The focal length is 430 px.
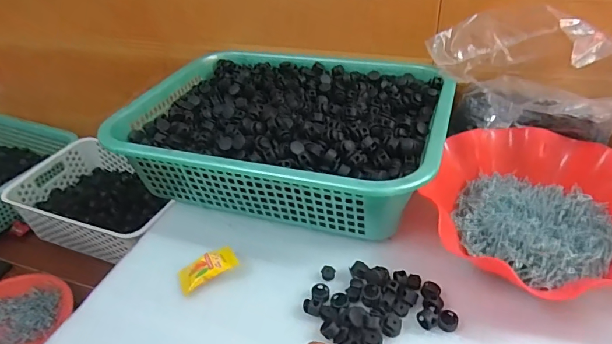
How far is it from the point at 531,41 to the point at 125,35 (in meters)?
1.149

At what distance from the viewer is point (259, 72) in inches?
25.45

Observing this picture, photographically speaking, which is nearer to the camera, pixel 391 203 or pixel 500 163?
pixel 391 203

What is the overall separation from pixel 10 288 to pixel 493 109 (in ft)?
2.565

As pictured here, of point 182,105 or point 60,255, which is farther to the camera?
point 60,255

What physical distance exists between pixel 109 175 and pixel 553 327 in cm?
81.8

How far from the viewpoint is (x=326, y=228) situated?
0.465m

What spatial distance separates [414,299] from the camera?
39.2cm

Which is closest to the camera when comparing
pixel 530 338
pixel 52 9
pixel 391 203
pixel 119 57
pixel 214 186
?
pixel 530 338

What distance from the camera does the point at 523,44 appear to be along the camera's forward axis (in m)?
0.532

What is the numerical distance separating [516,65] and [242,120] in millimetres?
355

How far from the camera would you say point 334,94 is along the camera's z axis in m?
0.590

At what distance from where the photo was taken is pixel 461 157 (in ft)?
1.638

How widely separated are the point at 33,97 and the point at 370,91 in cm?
108.1

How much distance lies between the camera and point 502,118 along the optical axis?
1.547ft

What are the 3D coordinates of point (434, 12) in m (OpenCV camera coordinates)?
(0.168, -0.209, 0.558)

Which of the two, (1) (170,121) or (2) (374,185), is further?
(1) (170,121)

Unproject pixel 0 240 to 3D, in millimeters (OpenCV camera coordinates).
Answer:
(-612, 137, 854)

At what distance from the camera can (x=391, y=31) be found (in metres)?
0.610

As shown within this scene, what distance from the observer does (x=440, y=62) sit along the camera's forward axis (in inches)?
21.51

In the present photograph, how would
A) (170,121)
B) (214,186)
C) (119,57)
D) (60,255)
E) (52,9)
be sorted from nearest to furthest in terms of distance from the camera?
(214,186), (170,121), (60,255), (52,9), (119,57)

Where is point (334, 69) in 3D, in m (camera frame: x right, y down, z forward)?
(0.042, -0.150, 0.627)

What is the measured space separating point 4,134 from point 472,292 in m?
1.216
